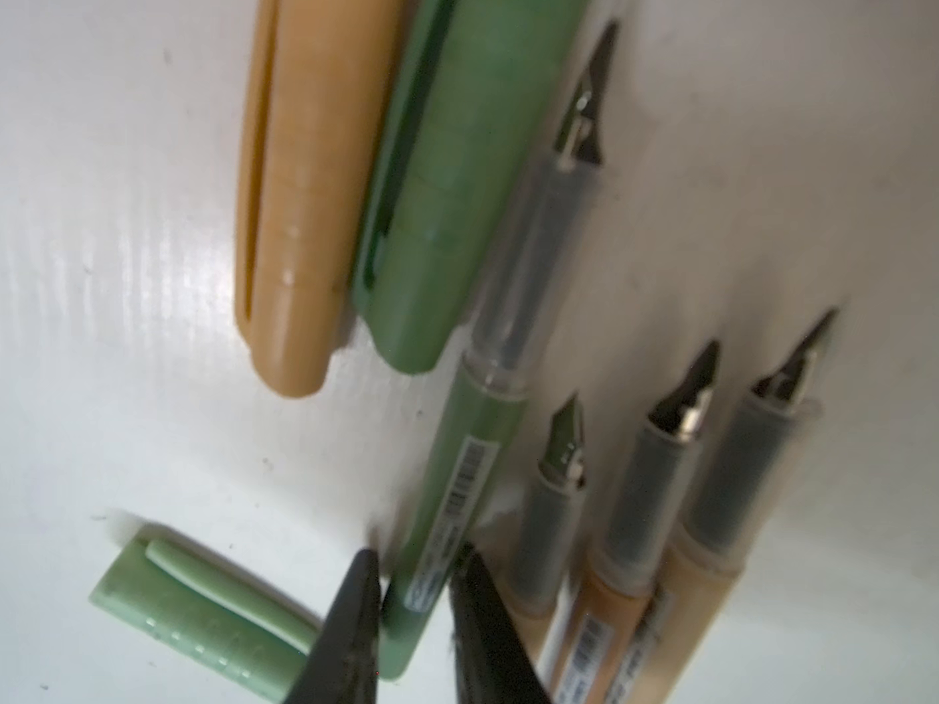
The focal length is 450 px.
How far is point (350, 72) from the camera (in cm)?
5.1
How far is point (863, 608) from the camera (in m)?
0.087
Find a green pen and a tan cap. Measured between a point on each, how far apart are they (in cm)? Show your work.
Green pen: at (468, 442), depth ≈ 6.9 cm
Tan cap: at (302, 195), depth ≈ 5.7 cm
Difference across the image ≈ 4.0 cm
Depth difference = 6.9 - 5.7 = 1.2 cm
Total distance = sqrt(difference across the image^2 + depth difference^2) = sqrt(4.0^2 + 1.2^2) = 4.2 cm
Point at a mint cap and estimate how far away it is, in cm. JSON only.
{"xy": [206, 615], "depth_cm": 10.1}
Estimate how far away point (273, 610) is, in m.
0.107
